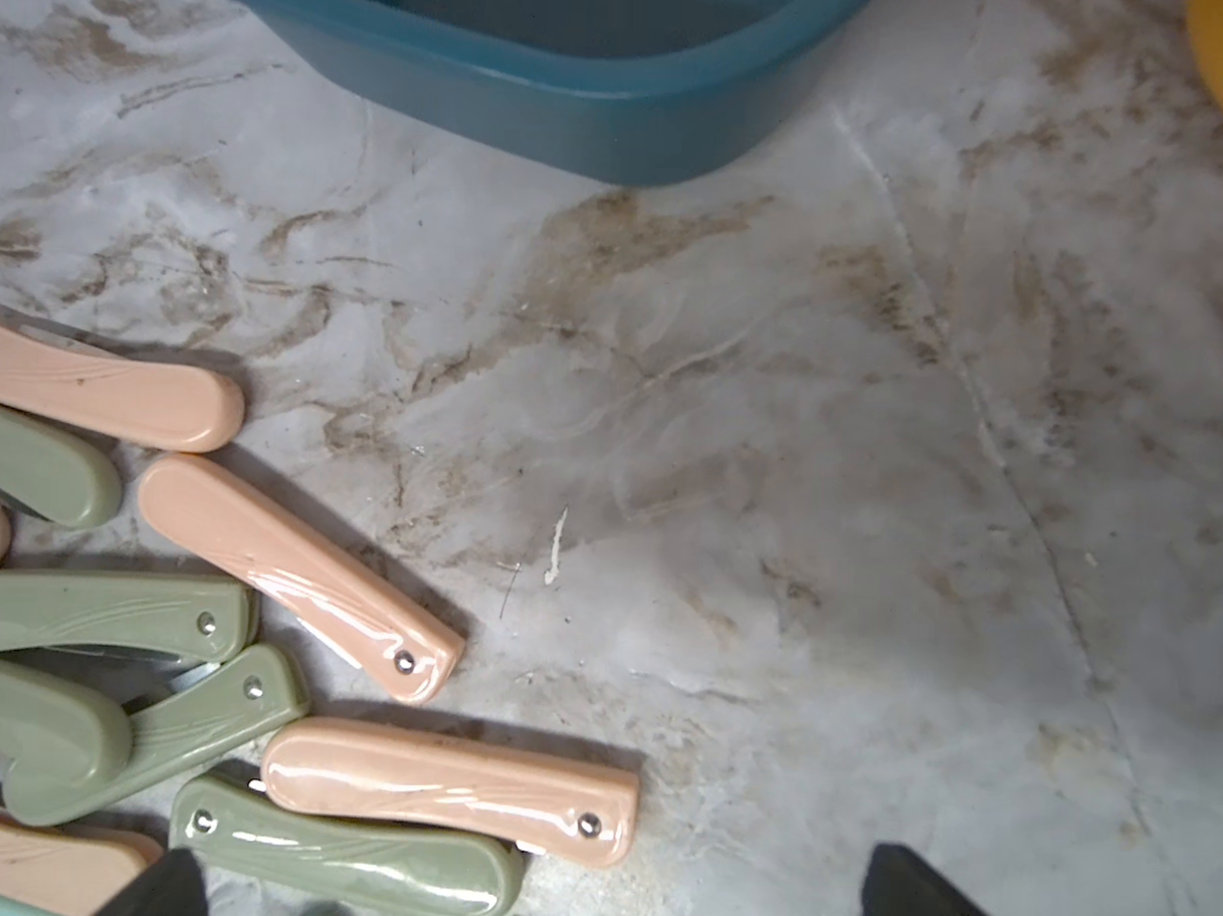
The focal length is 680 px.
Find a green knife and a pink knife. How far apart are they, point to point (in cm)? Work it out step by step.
Green knife: at (344, 851), depth ~ 17.4 cm
Pink knife: at (449, 785), depth ~ 16.8 cm
Gap across the image ~ 3.3 cm
Depth gap = 17.4 - 16.8 = 0.6 cm
Straight-line distance = sqrt(gap across the image**2 + depth gap**2) = sqrt(3.3**2 + 0.6**2) = 3.4 cm
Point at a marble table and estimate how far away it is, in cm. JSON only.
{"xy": [891, 524], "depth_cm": 15.7}
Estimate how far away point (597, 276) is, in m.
0.170
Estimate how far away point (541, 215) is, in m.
0.173
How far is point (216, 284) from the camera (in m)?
0.192
